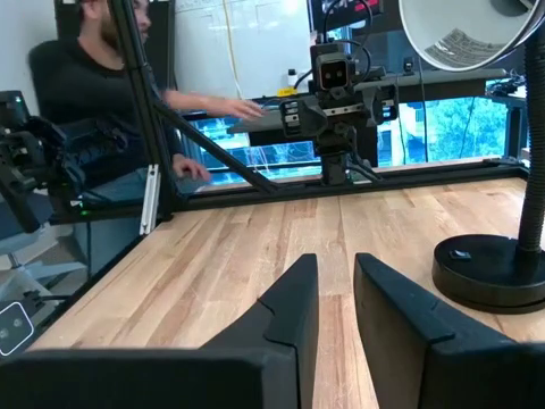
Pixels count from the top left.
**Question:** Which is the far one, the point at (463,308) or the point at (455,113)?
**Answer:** the point at (455,113)

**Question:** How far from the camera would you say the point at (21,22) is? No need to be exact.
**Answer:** ~258 centimeters

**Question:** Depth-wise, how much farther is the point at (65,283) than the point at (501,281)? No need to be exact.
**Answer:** ~187 centimeters

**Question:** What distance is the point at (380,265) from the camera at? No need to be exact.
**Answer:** ~9 centimeters

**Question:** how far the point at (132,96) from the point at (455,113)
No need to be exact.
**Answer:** ~301 centimeters

